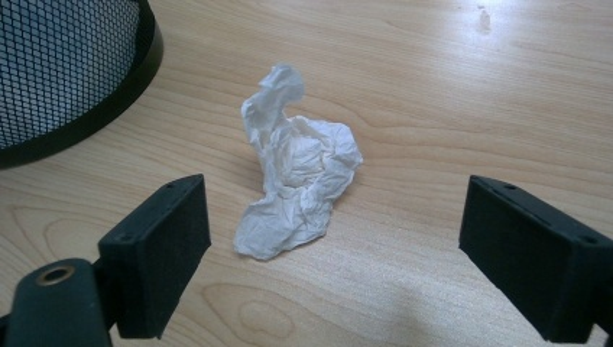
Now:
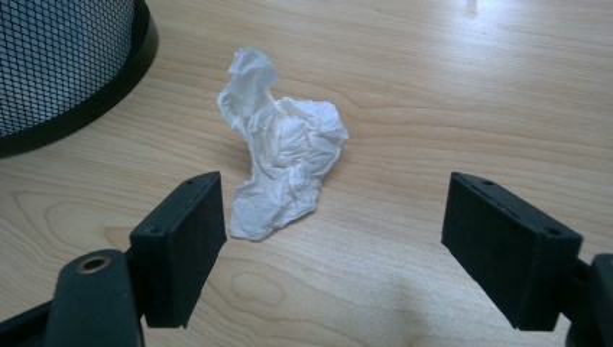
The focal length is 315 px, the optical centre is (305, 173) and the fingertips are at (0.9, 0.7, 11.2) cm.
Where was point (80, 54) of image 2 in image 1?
[83, 65]
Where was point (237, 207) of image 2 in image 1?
[246, 223]
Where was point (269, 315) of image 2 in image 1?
out of view
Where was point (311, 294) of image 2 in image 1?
[321, 326]
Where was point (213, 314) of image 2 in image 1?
[218, 345]
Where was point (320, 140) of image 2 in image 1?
[334, 163]
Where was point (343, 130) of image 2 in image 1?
[358, 154]
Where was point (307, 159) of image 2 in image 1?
[320, 182]
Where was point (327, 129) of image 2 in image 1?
[342, 152]
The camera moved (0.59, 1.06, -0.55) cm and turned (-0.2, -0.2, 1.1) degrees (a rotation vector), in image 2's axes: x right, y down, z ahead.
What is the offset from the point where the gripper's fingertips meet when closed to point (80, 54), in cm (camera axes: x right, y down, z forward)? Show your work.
In image 1: (83, 65)
Lens distortion: small, but the parallax is too slight for a reliable depth
Depth ≈ 19.1 cm
Right of the camera ≈ -13.8 cm
Down from the camera ≈ -7.3 cm
From the fingertips = (right, down, depth) - fingertips = (-13.8, -7.3, 19.1) - (0.9, 0.7, 11.2) = (-14.7, -8.0, 7.9) cm
Is that point where the fingertips would close? no
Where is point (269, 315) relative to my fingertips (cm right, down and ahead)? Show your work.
In image 1: out of view, so can't triangulate
Depth ≈ 13.0 cm
Right of the camera = (x - centre x) * depth / focal length = (269 - 305) * 13.0 / 315 = -1.5 cm
Down from the camera = (y - centre y) * depth / focal length = (315 - 173) * 13.0 / 315 = 5.9 cm
From the fingertips = (right, down, depth) - fingertips = (-1.5, 5.9, 13.0) - (0.9, 0.7, 11.2) = (-2.4, 5.2, 1.8) cm
Is that point where the fingertips would close? no
